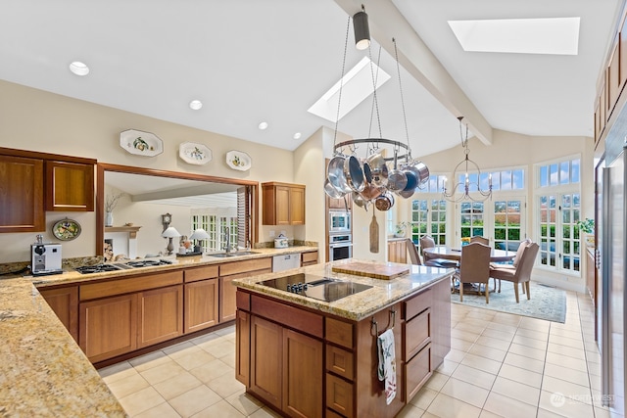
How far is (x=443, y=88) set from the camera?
3639 mm

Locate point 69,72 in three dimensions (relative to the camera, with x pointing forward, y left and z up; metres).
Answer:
(2.79, 2.27, 1.27)

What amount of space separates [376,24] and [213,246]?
338 centimetres

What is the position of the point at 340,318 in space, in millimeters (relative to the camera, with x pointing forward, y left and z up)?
(1689, -152, -617)

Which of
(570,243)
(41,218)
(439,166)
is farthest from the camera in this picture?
(439,166)

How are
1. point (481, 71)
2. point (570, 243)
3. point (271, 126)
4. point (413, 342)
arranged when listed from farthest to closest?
1. point (570, 243)
2. point (271, 126)
3. point (481, 71)
4. point (413, 342)

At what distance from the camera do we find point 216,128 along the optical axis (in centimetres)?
416

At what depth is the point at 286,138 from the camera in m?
4.93

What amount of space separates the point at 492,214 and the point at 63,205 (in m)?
7.48

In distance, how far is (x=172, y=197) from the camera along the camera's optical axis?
3869mm

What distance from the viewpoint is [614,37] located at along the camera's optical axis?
210 cm

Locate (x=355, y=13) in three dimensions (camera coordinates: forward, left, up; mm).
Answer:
(2225, -308, 1451)

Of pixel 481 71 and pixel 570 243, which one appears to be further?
pixel 570 243

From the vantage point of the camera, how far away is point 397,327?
1.99 meters

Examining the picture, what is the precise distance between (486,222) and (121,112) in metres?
7.12

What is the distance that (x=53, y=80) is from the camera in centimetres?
280

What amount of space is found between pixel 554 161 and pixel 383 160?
5.22 meters

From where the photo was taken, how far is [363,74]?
4457 mm

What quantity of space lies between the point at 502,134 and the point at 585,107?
2.73 m

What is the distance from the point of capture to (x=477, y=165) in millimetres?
6953

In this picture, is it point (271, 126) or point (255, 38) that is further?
point (271, 126)

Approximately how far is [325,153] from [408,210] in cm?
382
